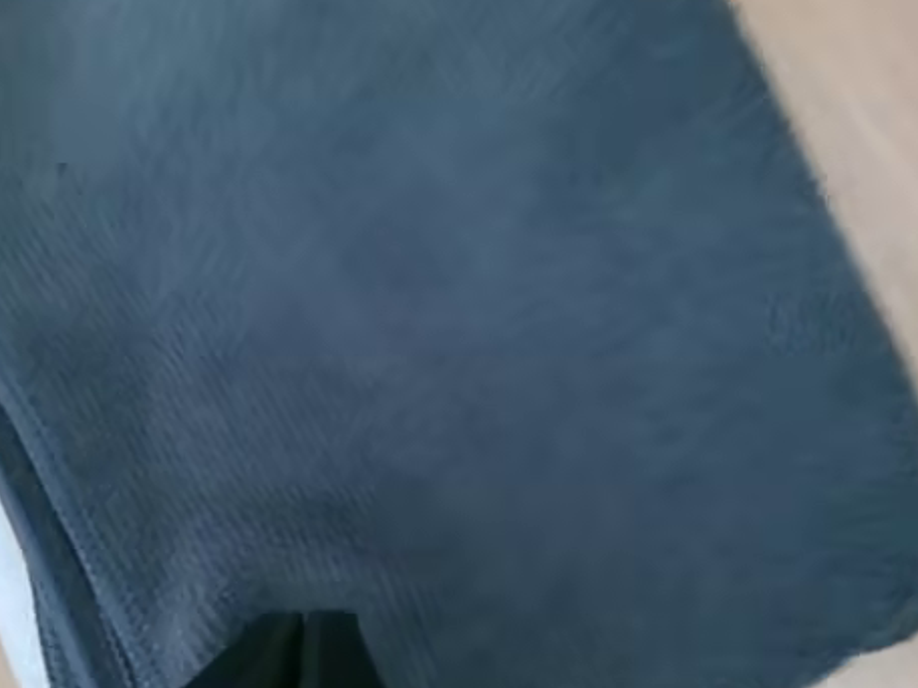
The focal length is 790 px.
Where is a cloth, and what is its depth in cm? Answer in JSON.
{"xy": [413, 300], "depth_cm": 16.3}
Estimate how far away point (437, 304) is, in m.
0.163
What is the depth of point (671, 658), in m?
0.154
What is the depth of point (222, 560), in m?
0.156
